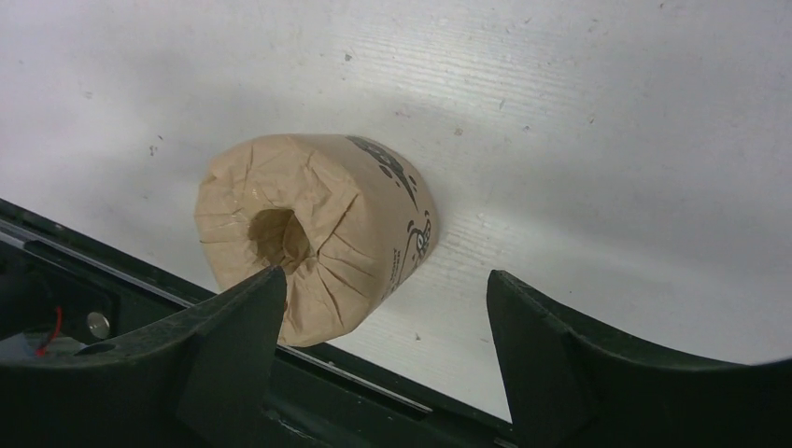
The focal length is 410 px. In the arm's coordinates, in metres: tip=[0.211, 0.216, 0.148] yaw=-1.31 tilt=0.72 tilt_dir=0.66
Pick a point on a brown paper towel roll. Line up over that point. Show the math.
Brown paper towel roll: at (315, 205)
Spot straight below the gripper: (453, 207)
Offset right in the image: about -0.044 m
Offset up in the image: about 0.018 m
Image right, in the arm's axes = (cos(yaw), sin(yaw)) = (cos(-1.31), sin(-1.31)) = (0.258, -0.966)
Image up, in the arm's axes = (-sin(yaw), cos(yaw)) = (0.966, 0.258)
Move = offset right * image right + offset up * image up = -0.044 * (0.258, -0.966) + 0.018 * (0.966, 0.258) = (0.006, 0.047) m
New position = tip + move = (0.211, 0.216) + (0.006, 0.047) = (0.217, 0.263) m
Distance to move = sqrt(0.006^2 + 0.047^2) = 0.047 m
Lined up already (within 0.02 m)? 0.047 >= 0.02, so no
